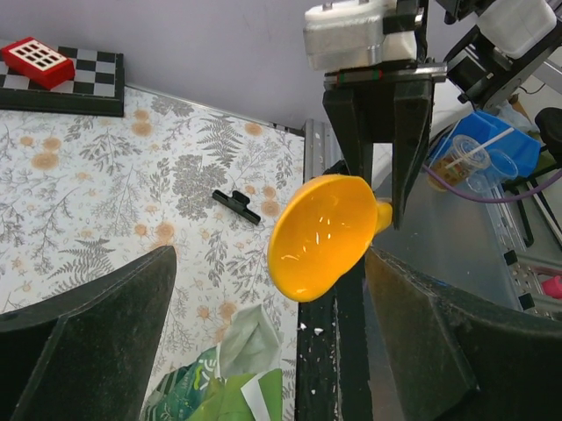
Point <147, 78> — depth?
30.7 in
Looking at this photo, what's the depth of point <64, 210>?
21.6 in
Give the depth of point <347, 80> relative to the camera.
9.1 in
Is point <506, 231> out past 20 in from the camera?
Yep
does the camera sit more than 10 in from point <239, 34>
Yep
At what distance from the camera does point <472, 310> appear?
3.1 in
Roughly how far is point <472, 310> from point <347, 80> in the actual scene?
7.5 in
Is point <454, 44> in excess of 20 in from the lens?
Yep
